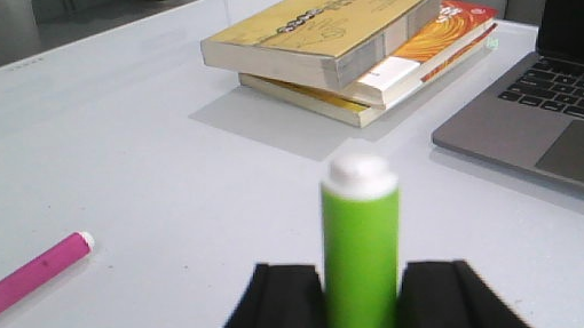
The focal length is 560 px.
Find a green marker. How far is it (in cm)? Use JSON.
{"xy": [358, 188], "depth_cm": 9.9}
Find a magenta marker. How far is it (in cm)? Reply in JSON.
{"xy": [81, 239], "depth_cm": 34.7}
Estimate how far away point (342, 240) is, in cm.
10.2
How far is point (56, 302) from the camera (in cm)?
32.2
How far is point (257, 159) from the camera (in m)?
0.442
